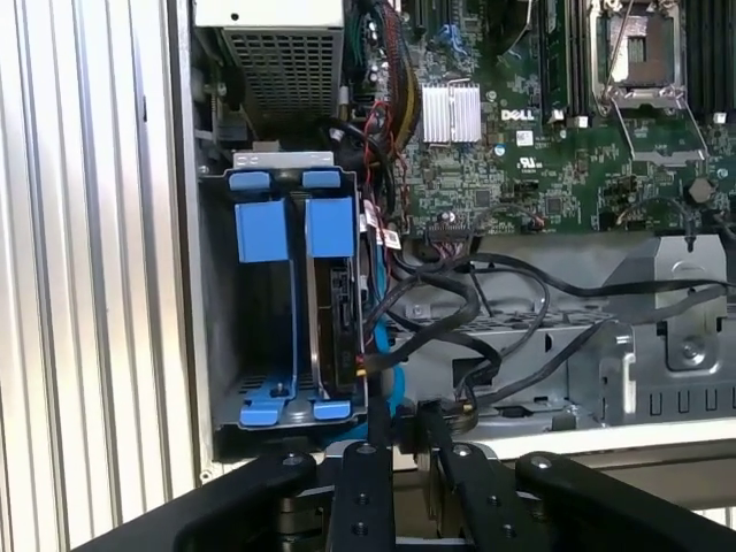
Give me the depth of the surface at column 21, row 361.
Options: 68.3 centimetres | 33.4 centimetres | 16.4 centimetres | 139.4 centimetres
33.4 centimetres
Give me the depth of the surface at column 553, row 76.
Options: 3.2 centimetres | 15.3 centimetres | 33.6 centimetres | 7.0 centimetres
33.6 centimetres
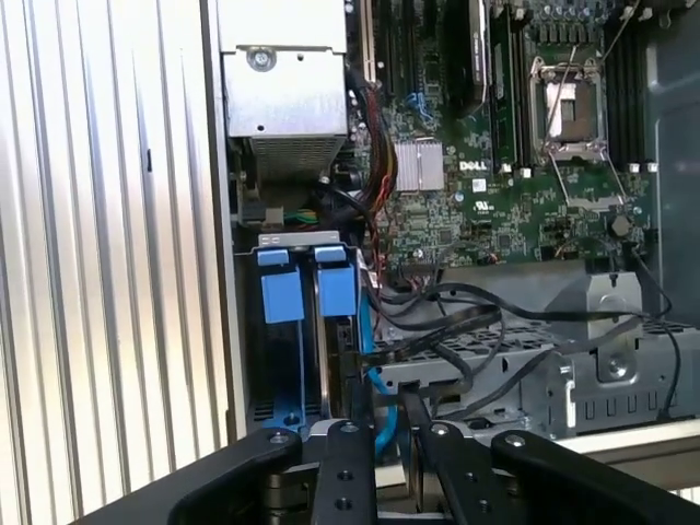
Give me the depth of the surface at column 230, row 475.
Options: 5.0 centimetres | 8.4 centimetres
8.4 centimetres
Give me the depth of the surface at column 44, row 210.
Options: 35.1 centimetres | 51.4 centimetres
35.1 centimetres
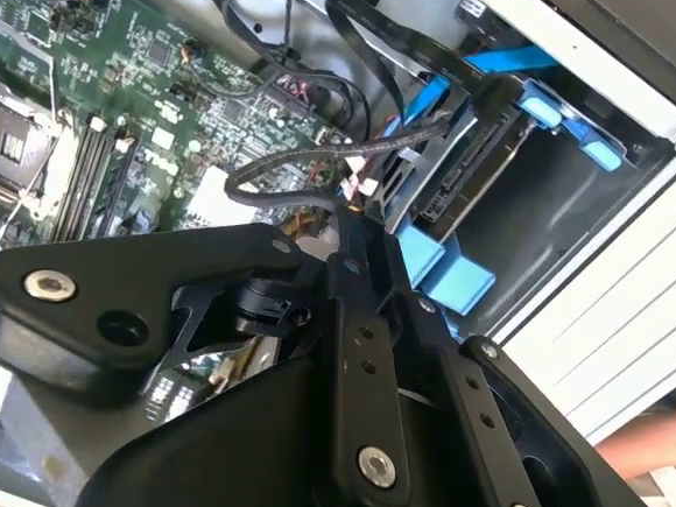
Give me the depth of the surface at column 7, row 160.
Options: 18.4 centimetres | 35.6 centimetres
35.6 centimetres
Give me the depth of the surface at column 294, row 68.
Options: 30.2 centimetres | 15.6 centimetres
30.2 centimetres
